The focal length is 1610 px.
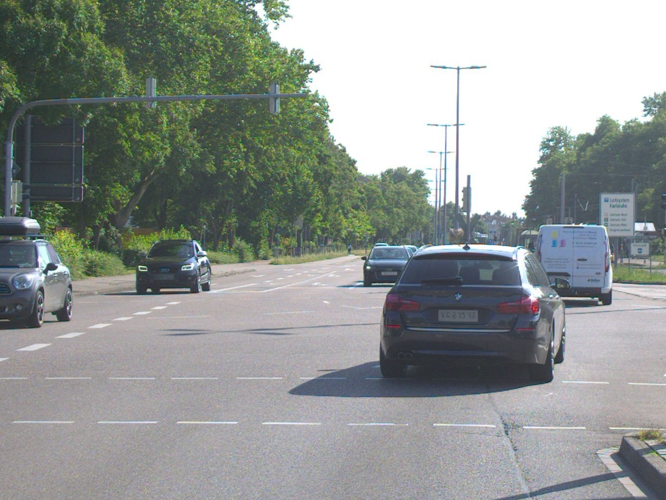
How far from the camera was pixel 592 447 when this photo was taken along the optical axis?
1186 centimetres

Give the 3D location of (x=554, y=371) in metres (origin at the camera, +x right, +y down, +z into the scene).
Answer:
(2.31, 1.26, 16.79)

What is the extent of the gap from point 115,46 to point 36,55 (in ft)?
24.7

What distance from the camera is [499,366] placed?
55.8ft

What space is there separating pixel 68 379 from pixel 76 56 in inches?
1387

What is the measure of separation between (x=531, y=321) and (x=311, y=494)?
22.4ft

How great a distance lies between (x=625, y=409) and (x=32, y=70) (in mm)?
37760

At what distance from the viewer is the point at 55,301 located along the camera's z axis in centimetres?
2867

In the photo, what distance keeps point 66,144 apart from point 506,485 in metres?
44.3

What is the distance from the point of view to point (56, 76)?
50410 mm

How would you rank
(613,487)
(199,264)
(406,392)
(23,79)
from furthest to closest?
(199,264) → (23,79) → (406,392) → (613,487)

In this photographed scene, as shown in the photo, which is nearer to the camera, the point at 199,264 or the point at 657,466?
the point at 657,466

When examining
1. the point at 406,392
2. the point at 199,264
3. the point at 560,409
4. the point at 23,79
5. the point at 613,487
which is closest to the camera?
the point at 613,487

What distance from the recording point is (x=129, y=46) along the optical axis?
2138 inches

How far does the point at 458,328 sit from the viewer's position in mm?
16142

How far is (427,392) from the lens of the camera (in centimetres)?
1586

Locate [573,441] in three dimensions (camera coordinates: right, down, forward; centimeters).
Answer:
(182, 144, 1217)

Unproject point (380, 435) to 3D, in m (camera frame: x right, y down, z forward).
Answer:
(0.36, 1.42, 12.45)

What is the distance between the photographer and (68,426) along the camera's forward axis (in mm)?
12845

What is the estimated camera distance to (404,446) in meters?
11.8

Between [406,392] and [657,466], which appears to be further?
[406,392]

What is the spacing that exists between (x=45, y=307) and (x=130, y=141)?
140 feet

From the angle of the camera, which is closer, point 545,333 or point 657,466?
point 657,466
